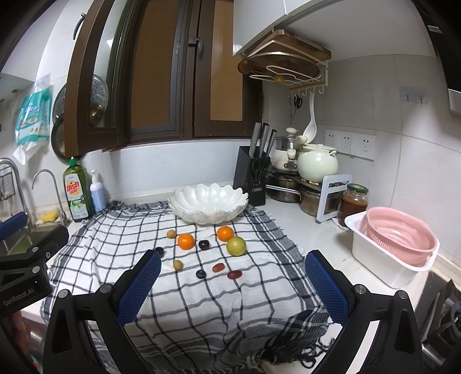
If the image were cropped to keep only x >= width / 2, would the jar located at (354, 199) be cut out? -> No
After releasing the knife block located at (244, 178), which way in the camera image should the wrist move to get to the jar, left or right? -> Right
